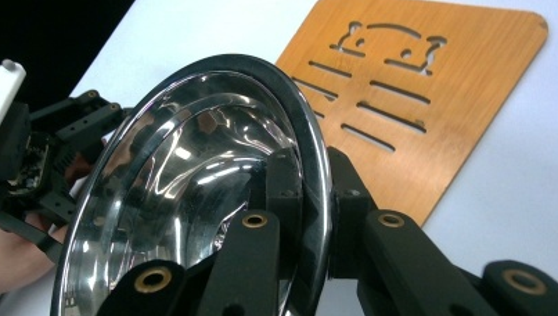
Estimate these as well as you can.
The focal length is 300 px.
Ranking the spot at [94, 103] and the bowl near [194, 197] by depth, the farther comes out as the spot at [94, 103].
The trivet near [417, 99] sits 15.5 centimetres from the camera.
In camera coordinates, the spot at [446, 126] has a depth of 14.2 centimetres.
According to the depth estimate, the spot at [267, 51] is 23.4 centimetres from the camera.
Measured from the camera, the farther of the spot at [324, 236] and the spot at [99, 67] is the spot at [99, 67].
